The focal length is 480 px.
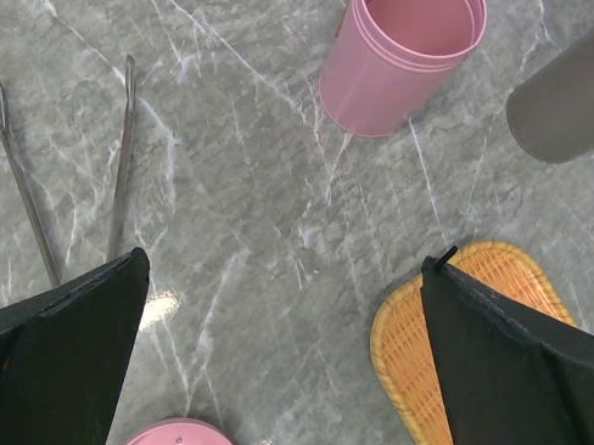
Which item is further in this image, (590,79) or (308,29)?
(308,29)

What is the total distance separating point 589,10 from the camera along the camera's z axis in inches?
23.27

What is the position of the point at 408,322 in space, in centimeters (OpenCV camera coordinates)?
(10.5, 9.4, 44.8)

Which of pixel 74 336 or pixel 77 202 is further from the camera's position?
pixel 77 202

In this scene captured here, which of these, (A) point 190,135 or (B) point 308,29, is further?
(B) point 308,29

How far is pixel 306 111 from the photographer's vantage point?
495 mm

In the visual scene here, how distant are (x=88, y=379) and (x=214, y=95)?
16.09 inches

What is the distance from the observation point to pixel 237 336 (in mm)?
437

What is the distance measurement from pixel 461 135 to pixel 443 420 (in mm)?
293

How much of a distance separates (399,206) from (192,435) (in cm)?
28.8

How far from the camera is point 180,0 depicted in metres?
0.499

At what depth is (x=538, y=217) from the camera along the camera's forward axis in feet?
1.686

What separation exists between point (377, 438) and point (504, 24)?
1.600 feet

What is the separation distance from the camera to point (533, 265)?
472 mm

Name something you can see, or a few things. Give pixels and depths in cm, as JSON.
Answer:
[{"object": "tray", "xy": [412, 351], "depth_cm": 44.6}]

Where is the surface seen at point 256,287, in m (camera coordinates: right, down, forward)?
(-0.038, 0.061, 0.449)

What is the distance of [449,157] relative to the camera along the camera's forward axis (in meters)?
0.512

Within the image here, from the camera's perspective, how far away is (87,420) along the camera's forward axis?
0.111 m
